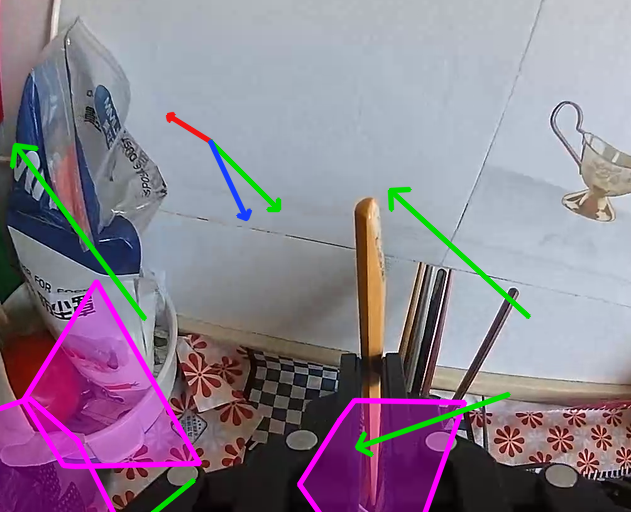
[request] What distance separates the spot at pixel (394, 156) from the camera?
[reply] 25.0 cm
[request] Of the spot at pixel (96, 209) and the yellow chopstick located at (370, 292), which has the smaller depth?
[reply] the yellow chopstick located at (370, 292)
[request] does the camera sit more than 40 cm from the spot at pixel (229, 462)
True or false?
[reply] false
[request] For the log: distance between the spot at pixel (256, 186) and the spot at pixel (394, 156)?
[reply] 10.3 cm
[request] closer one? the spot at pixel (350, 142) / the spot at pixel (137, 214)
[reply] the spot at pixel (137, 214)
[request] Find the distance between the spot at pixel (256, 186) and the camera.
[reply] 28.2 cm
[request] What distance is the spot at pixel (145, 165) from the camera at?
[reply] 22.5 cm
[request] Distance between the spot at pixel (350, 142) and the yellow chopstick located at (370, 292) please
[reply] 16.2 cm
